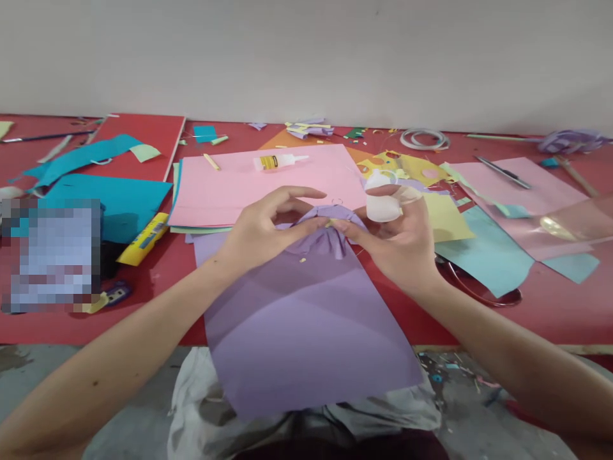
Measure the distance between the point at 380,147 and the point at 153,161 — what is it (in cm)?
44.8

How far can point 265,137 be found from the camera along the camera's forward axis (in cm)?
41.9

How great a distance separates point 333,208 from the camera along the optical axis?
20.8cm

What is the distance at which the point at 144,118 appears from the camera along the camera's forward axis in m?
0.392

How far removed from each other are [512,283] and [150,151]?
0.620 m

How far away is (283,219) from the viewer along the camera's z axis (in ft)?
0.816

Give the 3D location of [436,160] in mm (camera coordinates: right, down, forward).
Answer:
(265, -191, 433)

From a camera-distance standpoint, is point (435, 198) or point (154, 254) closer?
point (154, 254)

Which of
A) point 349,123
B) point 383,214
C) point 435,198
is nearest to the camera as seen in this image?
point 383,214

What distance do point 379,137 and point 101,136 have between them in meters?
0.562

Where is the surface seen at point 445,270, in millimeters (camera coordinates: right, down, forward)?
(182, 71, 280)

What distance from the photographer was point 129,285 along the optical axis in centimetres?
23.4

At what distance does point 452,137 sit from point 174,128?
24.19 inches

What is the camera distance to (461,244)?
0.310m

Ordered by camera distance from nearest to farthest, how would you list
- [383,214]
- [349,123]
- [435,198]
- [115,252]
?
[383,214] < [115,252] < [435,198] < [349,123]

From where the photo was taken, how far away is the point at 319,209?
21.1cm

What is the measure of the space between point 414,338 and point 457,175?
1.246ft

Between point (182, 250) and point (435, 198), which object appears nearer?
point (182, 250)

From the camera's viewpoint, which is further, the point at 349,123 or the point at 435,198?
the point at 349,123

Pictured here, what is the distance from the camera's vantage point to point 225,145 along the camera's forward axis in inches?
15.53

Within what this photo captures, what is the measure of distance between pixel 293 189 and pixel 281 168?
0.194 m

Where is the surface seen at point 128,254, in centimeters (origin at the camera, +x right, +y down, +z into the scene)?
(-22.4, 4.0, 23.6)

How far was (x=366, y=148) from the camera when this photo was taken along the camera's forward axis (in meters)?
0.430
